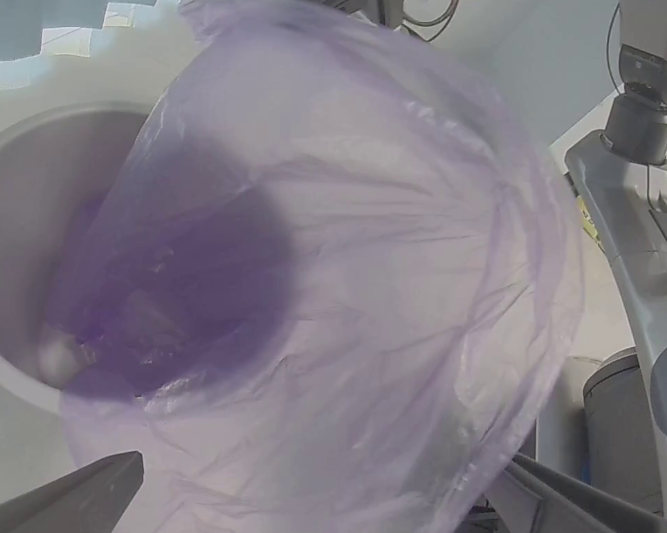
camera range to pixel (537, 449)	32 cm
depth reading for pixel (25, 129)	16 cm
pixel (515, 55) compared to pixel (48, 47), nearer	Pixel (48, 47)
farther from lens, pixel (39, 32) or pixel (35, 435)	Pixel (39, 32)
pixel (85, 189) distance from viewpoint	23 cm
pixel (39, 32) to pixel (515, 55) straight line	186 cm
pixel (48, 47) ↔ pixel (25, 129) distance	59 cm
